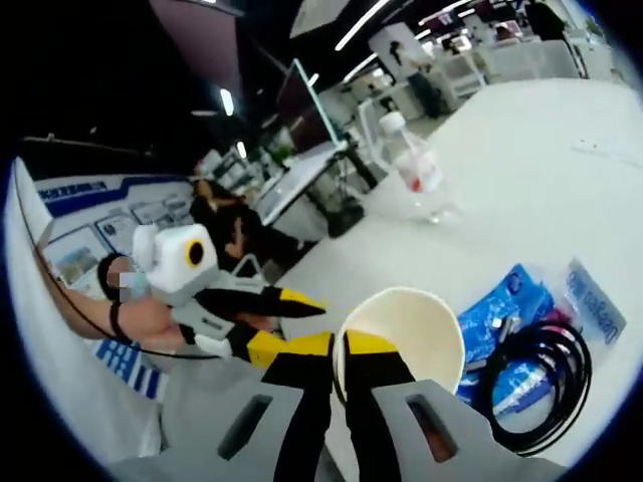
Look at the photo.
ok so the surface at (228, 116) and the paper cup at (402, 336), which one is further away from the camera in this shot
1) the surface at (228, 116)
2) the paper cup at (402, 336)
1
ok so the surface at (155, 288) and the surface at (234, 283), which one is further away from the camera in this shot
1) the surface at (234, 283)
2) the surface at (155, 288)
1
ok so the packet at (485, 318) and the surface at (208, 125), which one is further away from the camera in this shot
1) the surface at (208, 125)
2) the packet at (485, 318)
1
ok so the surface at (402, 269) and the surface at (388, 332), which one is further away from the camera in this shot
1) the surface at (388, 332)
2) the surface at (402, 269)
2
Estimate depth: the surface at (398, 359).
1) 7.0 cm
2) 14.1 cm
1
